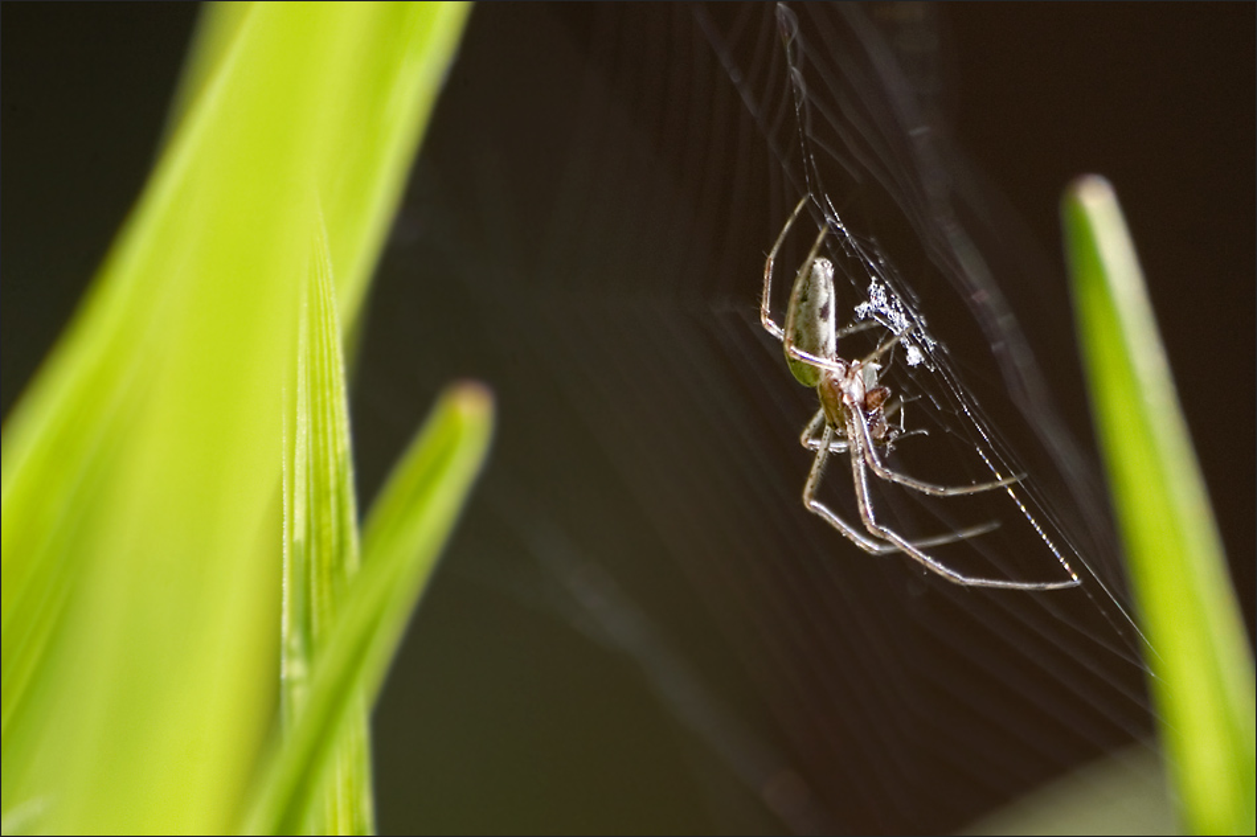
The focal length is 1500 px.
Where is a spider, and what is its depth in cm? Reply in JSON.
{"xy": [858, 415], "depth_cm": 7.7}
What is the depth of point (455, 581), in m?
0.10
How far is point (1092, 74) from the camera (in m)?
0.09
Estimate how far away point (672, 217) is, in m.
0.08
